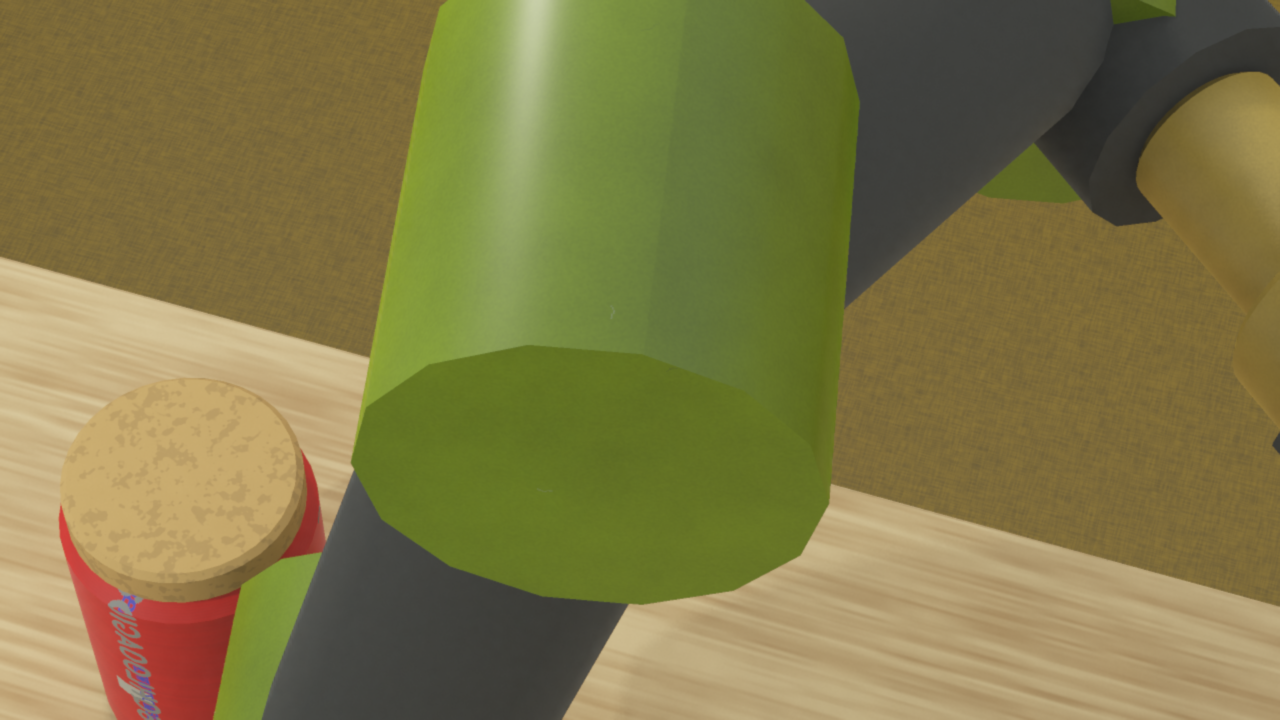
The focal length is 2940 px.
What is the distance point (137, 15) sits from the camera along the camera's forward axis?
2265mm

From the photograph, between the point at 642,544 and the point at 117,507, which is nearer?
the point at 642,544

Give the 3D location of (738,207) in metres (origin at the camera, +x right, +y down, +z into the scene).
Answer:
(0.018, -0.029, 0.551)

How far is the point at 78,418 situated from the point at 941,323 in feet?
3.84

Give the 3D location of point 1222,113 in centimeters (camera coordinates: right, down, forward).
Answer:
(14.8, -6.2, 74.5)

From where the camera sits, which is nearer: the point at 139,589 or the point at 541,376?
the point at 541,376

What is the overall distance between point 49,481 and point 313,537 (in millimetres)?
163

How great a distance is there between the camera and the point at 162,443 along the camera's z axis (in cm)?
86.6

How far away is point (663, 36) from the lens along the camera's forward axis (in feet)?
1.86

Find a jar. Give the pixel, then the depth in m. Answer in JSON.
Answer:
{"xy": [178, 534], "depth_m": 0.849}

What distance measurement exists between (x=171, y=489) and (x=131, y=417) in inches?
1.13

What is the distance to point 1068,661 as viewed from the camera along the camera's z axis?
3.157ft

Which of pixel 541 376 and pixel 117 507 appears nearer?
pixel 541 376

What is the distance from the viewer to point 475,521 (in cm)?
57.7

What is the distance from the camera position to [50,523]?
3.243ft

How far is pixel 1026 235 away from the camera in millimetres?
2153

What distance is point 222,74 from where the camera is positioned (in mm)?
2232

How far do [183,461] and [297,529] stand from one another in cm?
3.9
